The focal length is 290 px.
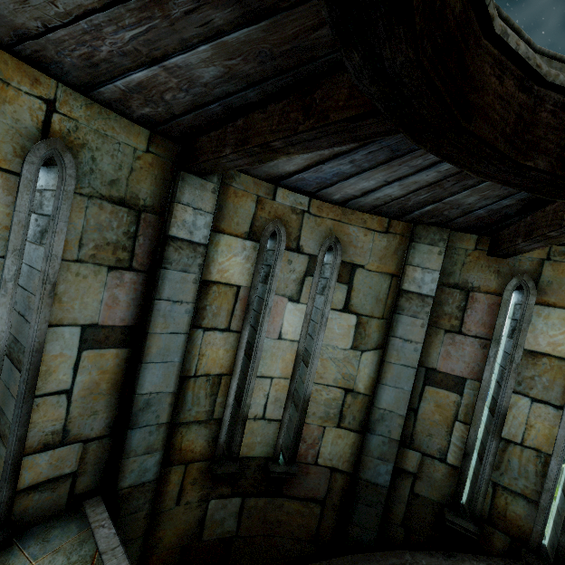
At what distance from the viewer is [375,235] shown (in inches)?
174

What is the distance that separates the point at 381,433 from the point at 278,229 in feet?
11.3

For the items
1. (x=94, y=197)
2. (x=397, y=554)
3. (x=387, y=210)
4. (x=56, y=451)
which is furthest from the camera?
(x=397, y=554)

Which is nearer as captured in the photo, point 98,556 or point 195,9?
point 195,9

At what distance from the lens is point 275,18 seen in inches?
51.8

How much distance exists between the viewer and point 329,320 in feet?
14.6

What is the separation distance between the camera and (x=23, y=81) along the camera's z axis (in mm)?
2212

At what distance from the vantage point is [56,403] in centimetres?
286

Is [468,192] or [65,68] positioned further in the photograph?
[468,192]

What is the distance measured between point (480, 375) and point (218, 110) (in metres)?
4.70

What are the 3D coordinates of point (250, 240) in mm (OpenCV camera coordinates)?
(-434, -573, 3934)

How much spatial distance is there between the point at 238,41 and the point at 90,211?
2.11 meters

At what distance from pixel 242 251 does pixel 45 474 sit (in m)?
3.12

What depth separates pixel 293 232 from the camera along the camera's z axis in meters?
4.17

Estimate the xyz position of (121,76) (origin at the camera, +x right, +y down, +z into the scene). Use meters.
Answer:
(-1.16, -1.49, 2.08)

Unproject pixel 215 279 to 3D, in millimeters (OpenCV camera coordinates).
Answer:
(-875, -42, 3771)

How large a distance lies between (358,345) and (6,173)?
14.4 feet

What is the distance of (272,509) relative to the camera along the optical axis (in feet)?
14.8

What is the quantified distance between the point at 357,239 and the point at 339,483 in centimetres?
382

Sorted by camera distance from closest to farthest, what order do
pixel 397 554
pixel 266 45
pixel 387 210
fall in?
pixel 266 45 → pixel 387 210 → pixel 397 554

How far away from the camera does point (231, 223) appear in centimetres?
377

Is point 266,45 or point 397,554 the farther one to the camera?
point 397,554

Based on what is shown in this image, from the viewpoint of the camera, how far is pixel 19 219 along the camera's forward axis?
91.8 inches
